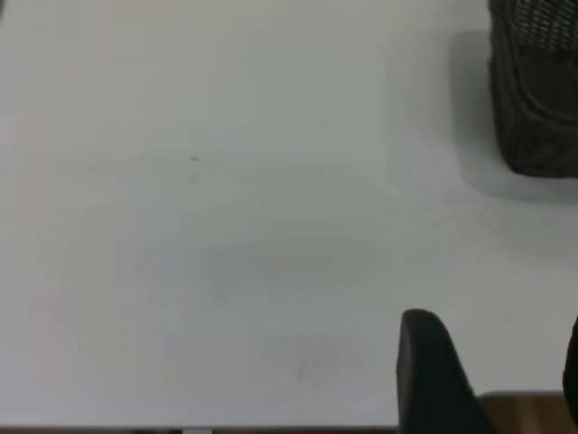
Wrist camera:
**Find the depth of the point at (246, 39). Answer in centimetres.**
56.5

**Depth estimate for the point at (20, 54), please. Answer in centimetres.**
54.8

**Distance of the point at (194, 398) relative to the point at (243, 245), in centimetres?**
12.7

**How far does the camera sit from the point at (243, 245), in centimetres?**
46.3

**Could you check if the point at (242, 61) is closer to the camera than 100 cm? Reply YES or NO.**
YES.

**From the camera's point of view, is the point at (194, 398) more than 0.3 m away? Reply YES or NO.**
YES.

